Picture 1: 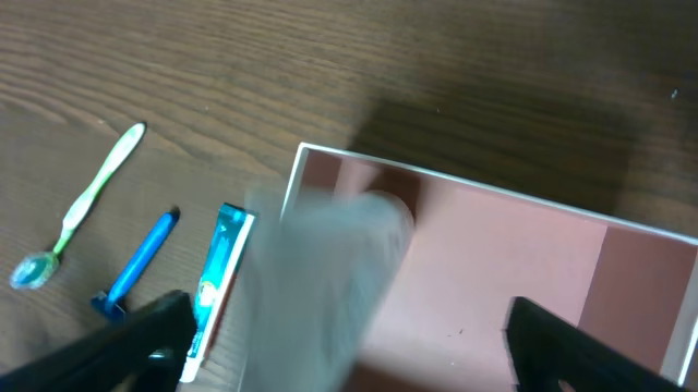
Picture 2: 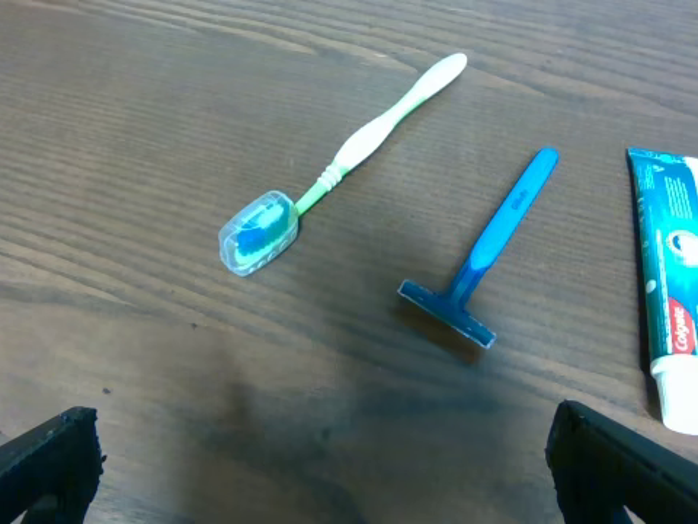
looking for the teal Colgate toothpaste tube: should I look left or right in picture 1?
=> left
